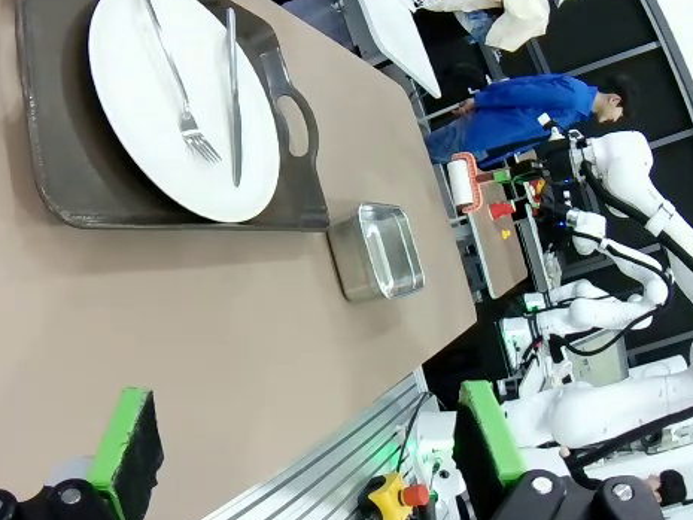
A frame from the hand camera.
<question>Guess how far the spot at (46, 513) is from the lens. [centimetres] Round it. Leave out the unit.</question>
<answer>9</answer>
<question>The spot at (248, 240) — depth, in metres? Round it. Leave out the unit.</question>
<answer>0.53</answer>
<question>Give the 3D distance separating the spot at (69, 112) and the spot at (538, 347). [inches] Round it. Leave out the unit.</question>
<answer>90</answer>
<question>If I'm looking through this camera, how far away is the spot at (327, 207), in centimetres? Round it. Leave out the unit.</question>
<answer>65</answer>
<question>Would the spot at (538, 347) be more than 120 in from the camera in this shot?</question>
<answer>no</answer>
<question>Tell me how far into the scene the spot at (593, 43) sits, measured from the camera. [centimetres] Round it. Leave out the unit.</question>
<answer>423</answer>
